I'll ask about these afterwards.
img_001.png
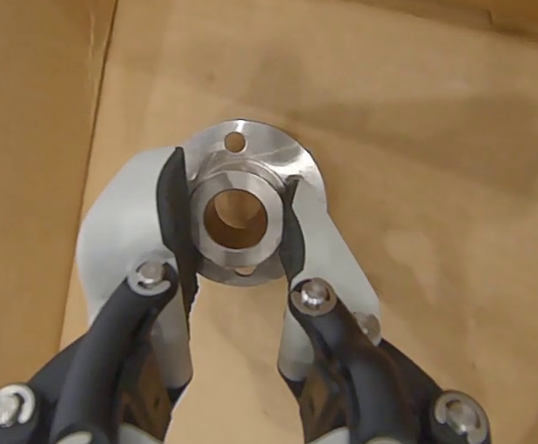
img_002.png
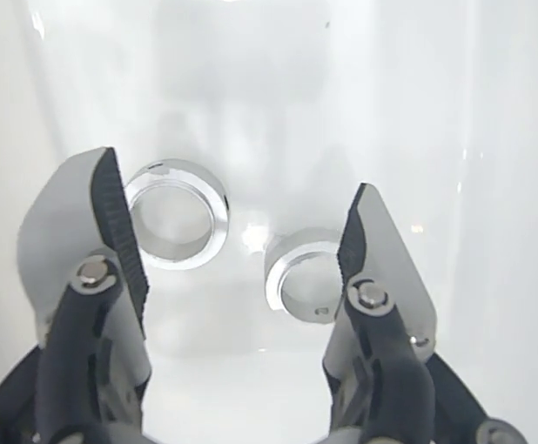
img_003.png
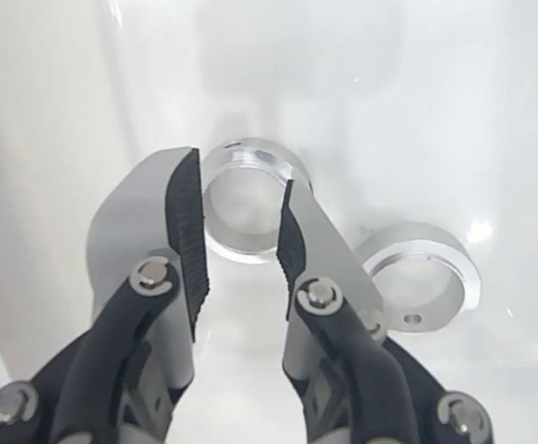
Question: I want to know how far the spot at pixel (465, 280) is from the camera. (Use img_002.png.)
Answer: 21.1 cm

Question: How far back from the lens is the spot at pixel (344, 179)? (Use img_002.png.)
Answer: 18.7 cm

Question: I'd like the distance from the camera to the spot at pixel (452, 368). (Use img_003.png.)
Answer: 20.1 cm

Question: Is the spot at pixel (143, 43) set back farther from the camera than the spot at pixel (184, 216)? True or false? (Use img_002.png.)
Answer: False

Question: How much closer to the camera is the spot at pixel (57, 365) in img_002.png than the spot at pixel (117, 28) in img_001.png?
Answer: 8.2 cm

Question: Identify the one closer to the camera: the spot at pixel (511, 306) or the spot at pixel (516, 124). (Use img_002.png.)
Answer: The spot at pixel (516, 124)

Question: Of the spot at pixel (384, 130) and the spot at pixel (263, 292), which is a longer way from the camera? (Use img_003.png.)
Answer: The spot at pixel (263, 292)

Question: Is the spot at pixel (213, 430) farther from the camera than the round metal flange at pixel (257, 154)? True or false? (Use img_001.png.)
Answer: True

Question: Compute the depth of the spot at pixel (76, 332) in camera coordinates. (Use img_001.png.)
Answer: 20.0 cm

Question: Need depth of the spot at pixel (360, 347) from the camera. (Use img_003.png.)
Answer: 8.1 cm

